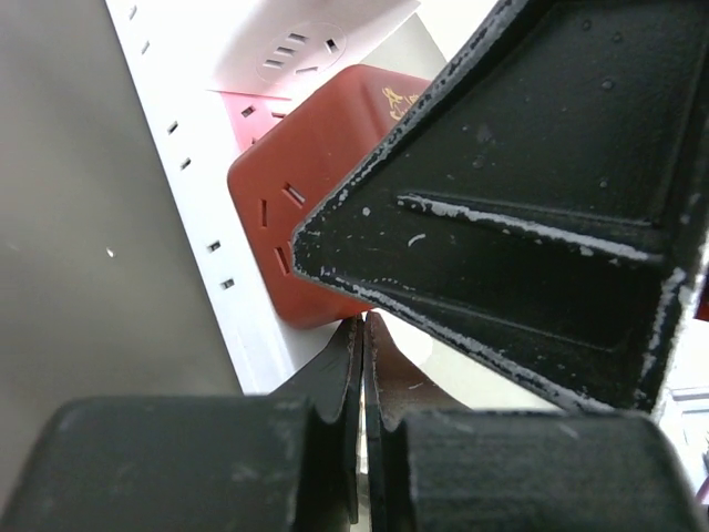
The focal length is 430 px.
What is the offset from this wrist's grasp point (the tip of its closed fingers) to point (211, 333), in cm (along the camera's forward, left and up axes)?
(-0.2, 5.2, -0.4)

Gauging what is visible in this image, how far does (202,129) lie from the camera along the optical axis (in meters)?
0.14

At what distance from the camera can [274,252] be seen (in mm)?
124

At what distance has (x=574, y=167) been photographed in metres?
0.07

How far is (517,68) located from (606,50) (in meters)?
0.01

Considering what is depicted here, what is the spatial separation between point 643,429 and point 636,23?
0.06 meters

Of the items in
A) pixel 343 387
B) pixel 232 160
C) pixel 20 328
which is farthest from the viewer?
pixel 232 160

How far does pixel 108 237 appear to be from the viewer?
5.21 inches

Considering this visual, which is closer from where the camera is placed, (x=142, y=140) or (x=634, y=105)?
(x=634, y=105)

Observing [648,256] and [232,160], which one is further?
[232,160]

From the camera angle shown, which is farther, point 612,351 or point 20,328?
point 20,328

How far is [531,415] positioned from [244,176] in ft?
0.36

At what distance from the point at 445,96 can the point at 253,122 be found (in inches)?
3.68

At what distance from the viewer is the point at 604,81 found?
6.2 centimetres

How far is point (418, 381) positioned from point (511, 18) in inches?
2.57

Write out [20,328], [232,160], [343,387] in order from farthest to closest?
[232,160], [20,328], [343,387]

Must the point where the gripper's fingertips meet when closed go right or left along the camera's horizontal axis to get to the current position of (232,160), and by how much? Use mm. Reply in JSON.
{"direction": "left", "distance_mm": 43}

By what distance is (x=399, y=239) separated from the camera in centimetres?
8.9

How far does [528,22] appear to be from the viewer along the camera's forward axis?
65 mm

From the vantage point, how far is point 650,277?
0.197ft

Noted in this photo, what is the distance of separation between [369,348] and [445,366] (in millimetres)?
144

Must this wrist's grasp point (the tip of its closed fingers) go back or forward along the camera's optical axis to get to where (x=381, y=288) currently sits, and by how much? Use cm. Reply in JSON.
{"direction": "back", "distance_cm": 5.6}

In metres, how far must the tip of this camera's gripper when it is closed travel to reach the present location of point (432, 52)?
0.31

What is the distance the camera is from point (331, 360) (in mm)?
99

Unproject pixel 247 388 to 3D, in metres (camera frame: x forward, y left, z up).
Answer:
(0.143, 0.037, -0.040)

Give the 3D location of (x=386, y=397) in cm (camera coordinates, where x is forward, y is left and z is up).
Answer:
(7.7, -0.5, -2.3)

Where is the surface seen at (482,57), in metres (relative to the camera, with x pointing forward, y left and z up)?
(0.069, -0.020, 0.034)
